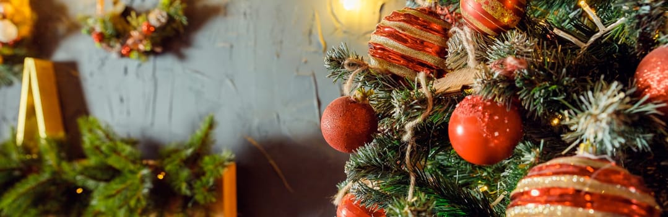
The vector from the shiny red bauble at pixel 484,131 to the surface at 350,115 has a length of 5 inches.
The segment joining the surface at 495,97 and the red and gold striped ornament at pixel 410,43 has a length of 5 inches.
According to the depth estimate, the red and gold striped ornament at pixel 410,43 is 18 inches from the camera.
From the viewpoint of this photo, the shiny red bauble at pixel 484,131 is 14 inches away.
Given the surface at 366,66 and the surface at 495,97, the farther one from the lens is the surface at 366,66.
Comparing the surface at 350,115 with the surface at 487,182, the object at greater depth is the surface at 487,182.
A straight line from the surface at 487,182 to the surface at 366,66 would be 10 inches long.
